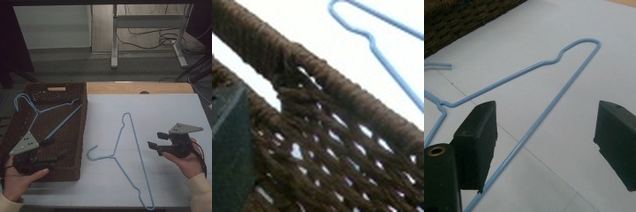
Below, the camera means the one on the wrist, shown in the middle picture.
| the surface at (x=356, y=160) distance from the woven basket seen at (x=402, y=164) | 29 millimeters |
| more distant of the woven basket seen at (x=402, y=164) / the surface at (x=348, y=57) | the surface at (x=348, y=57) |
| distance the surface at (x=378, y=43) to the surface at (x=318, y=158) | 216 millimeters |
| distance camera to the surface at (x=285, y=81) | 215 millimeters |
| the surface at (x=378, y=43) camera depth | 407 millimeters |
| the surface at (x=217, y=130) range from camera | 91 millimeters |
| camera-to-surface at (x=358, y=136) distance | 188 millimeters |
